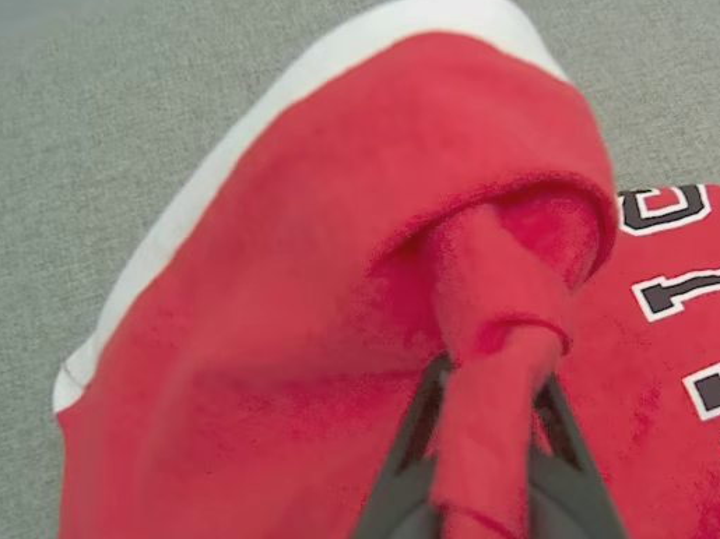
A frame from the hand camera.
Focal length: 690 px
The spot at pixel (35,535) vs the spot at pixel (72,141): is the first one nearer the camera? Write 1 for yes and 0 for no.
1
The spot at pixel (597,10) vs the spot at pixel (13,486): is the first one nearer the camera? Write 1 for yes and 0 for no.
0
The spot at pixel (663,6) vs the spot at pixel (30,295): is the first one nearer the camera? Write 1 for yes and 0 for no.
0
